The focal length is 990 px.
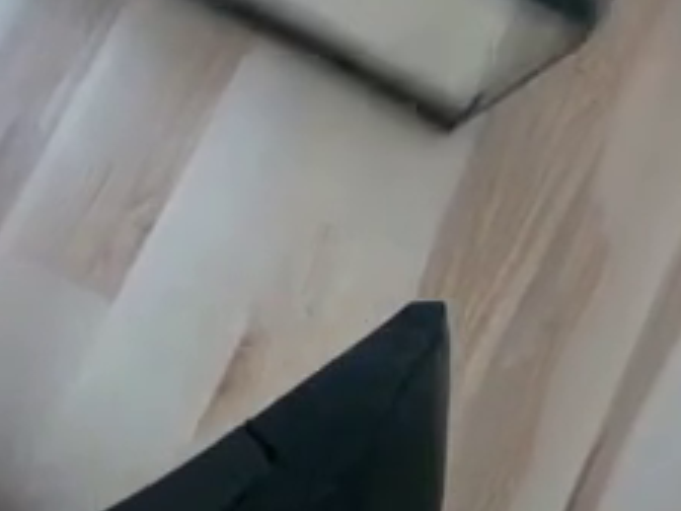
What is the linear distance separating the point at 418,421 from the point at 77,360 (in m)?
0.286

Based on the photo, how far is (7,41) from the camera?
0.355m

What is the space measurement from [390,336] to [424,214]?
268 mm

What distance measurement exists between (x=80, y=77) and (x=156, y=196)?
1.90 inches

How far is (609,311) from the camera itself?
1.208 feet

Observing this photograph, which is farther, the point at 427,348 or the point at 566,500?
the point at 566,500

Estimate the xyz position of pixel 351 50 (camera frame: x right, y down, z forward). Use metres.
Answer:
(0.004, -0.066, 0.318)

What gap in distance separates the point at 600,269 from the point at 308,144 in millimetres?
119

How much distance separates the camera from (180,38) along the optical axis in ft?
1.175

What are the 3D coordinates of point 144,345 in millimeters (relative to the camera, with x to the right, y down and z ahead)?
(-65, 30, 359)

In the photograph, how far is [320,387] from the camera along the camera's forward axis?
0.280ft

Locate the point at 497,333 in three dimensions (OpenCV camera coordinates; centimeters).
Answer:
(5.9, 2.9, 36.6)

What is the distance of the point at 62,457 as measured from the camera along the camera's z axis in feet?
1.172

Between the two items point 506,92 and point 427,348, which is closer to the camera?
point 427,348

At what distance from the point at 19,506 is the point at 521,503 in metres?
0.171

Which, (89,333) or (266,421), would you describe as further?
(89,333)

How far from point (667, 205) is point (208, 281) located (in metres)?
0.174

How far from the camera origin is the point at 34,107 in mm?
356

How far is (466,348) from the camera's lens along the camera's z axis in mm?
365

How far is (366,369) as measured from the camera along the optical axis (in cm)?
8.8

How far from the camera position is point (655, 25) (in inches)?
14.50
